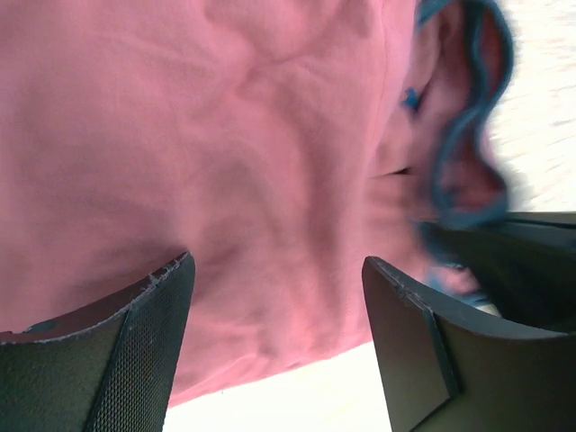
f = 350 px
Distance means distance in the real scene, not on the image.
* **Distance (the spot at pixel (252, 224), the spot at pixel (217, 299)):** 38 millimeters
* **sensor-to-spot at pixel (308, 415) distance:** 242 millimeters
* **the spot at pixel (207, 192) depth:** 154 millimeters
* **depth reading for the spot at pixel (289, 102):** 157 millimeters
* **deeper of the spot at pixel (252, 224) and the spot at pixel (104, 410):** the spot at pixel (252, 224)
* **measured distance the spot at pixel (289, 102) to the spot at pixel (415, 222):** 111 millimeters
